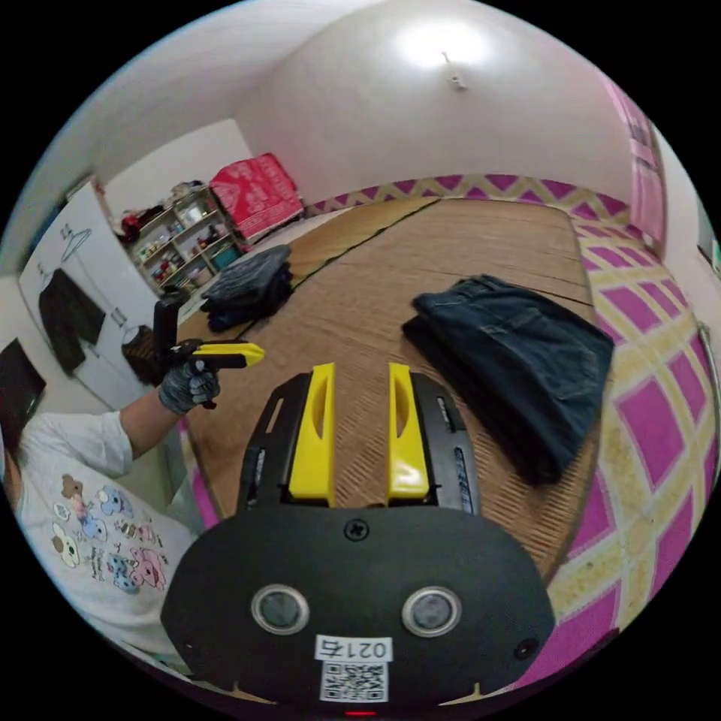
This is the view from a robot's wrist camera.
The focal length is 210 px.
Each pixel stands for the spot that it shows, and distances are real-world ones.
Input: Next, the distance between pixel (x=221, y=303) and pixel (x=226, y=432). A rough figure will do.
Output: They're about 505 mm apart.
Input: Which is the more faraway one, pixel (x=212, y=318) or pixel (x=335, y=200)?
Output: Pixel (x=335, y=200) is deeper.
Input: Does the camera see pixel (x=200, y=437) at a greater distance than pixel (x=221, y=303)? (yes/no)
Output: No.
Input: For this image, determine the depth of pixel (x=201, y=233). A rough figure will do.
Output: Somewhere near 1952 mm.
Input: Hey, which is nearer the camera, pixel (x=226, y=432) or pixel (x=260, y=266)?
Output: Going with pixel (x=226, y=432).
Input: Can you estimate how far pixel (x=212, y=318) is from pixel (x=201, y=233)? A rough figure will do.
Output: 2471 mm
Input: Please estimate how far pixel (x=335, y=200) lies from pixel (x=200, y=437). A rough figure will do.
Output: ~2623 mm
